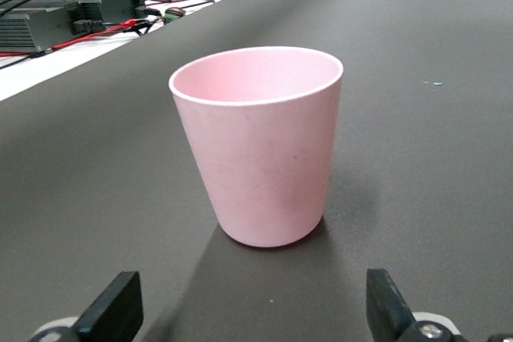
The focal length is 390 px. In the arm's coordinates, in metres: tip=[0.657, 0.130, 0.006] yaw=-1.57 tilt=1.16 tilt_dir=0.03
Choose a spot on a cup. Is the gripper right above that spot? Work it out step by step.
Cup: pixel (259, 142)
Going straight down, the gripper lands at: (256, 300)
Error right in the image: about 0.008 m
Error up in the image: about 0.018 m
Image right, in the arm's axes = (cos(yaw), sin(yaw)) = (cos(-1.57), sin(-1.57)) = (0.001, -1.000)
Image up, in the arm's axes = (-sin(yaw), cos(yaw)) = (1.000, 0.001)
Move = error right * image right + error up * image up = 0.008 * (0.001, -1.000) + 0.018 * (1.000, 0.001) = (0.018, -0.008) m
Target = tip + move = (0.657, 0.130) + (0.018, -0.008) = (0.675, 0.122) m
Distance to move = sqrt(0.018^2 + (-0.008)^2) = 0.01970 m
Lined up (within 0.02 m)? 0.01970 < 0.02, so yes
